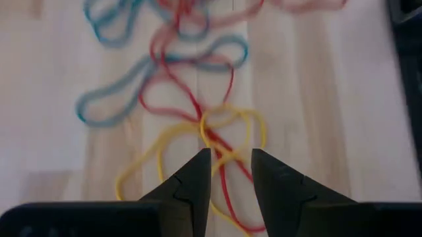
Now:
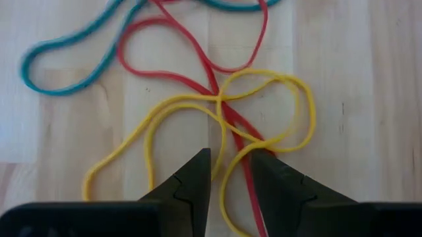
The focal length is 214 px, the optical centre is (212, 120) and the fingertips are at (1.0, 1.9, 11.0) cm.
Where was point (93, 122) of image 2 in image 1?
[122, 144]
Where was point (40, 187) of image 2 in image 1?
[86, 191]
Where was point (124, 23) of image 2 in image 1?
[143, 79]
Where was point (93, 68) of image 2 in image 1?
[123, 106]
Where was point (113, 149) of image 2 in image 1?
[135, 162]
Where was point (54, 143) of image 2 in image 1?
[96, 160]
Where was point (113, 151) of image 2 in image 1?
[135, 163]
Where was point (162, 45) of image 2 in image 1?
[167, 92]
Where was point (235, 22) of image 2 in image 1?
[213, 78]
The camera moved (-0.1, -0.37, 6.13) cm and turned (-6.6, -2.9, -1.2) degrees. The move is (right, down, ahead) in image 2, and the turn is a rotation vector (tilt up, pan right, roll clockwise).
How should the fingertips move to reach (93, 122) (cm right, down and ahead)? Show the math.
In image 1: (122, 144)
Lens distortion: small
With the camera's turn undone = (122, 144) rotated by (6.6, 2.9, 1.2) degrees = (135, 117)
Disparity in x = 135 - 93 = 42 px
Pixels from centre = 135 - 212 = -77 px
Depth = (focal length * move right - pixels from centre * move ahead) / disparity = (214 * (-0.1) - (-77) * 6.13) / 42 = (-21.4 - (-472.01)) / 42 = 450.61 / 42 = 10.7 cm
Right of the camera = (x - centre x) * depth / focal length = (93 - 212) * 10.7 / 214 = -6.0 cm
Down from the camera = (y - centre y) * depth / focal length = (122 - 120) * 10.7 / 214 = 0.1 cm
Offset = (right, down, depth) - fingertips = (-6.0, 0.1, 10.7) - (1.0, 1.9, 11.0) = (-7.0, -1.8, -0.3) cm
Would the fingertips close on that exact spot? no
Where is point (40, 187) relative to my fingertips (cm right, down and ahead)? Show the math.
In image 1: (86, 191)
Lens distortion: small
With the camera's turn undone = (86, 191) rotated by (6.6, 2.9, 1.2) degrees = (102, 161)
Disparity in x = 102 - 40 = 62 px
Pixels from centre = 102 - 212 = -110 px
Depth = (focal length * move right - pixels from centre * move ahead) / disparity = (214 * (-0.1) - (-110) * 6.13) / 62 = (-21.4 - (-674.3)) / 62 = 652.9 / 62 = 10.5 cm
Right of the camera ≈ -8.6 cm
Down from the camera ≈ 3.3 cm
Offset = (right, down, depth) - fingertips = (-8.6, 3.3, 10.5) - (1.0, 1.9, 11.0) = (-9.6, 1.4, -0.5) cm
Would the fingertips close on that exact spot? no
